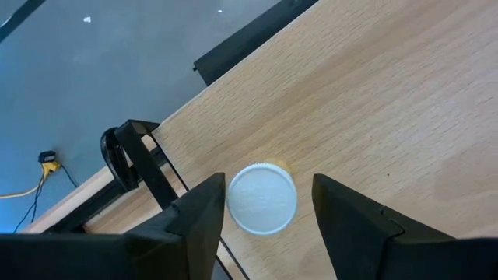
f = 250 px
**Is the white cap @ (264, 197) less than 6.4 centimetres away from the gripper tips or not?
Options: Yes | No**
Yes

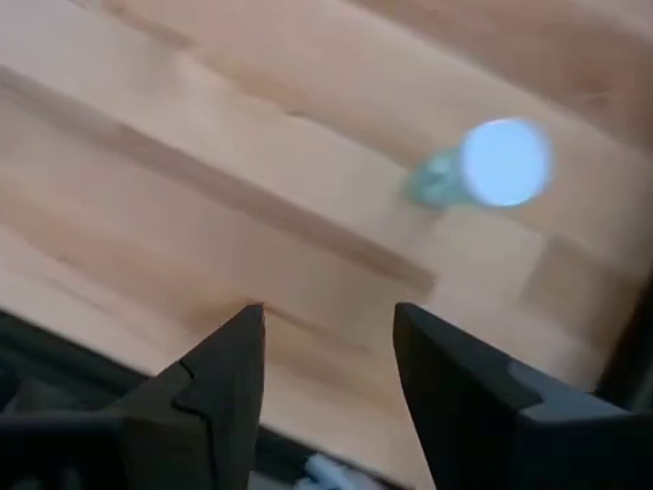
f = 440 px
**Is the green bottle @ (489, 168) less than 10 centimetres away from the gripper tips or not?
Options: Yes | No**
Yes

